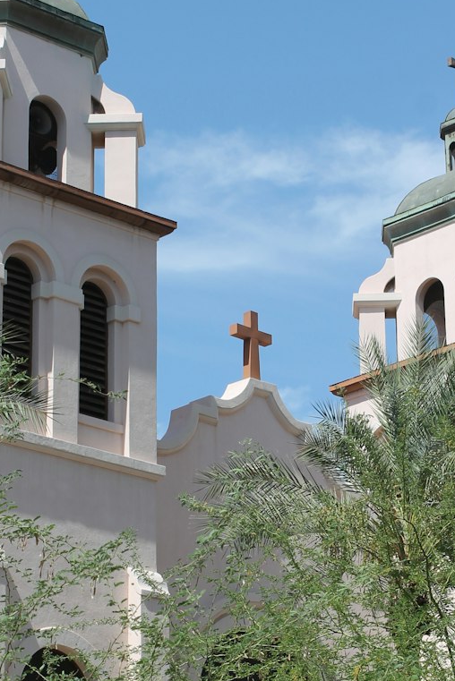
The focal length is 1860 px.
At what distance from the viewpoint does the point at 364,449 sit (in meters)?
24.4

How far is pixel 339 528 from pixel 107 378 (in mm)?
6594

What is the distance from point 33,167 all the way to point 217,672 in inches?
559

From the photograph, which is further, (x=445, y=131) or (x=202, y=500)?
(x=445, y=131)

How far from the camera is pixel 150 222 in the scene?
27821 millimetres

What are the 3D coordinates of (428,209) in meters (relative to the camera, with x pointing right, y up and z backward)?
(3.66, 2.37, -33.97)

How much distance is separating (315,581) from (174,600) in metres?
2.54

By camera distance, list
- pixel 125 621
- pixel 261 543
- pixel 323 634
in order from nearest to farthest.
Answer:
pixel 125 621 < pixel 323 634 < pixel 261 543

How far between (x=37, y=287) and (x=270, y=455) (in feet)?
13.5

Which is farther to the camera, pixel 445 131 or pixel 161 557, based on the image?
pixel 445 131

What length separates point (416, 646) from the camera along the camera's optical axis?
56.0 ft

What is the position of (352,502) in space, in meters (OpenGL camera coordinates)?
(1.55, -2.01, -22.95)

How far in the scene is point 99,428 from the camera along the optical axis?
26.0 meters

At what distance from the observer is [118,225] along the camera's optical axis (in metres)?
27.6

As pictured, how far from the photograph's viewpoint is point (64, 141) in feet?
90.7

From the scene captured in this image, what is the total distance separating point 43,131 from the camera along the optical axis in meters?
27.8

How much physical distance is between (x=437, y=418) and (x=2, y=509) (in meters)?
12.0

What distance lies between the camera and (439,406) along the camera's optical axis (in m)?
24.5

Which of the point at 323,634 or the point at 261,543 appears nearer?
the point at 323,634

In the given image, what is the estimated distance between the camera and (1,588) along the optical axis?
76.1 ft

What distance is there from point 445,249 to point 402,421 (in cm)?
977

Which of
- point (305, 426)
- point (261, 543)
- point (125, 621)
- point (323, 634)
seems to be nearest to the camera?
point (125, 621)

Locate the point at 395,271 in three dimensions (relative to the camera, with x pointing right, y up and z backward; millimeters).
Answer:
(3111, 1274, -34529)
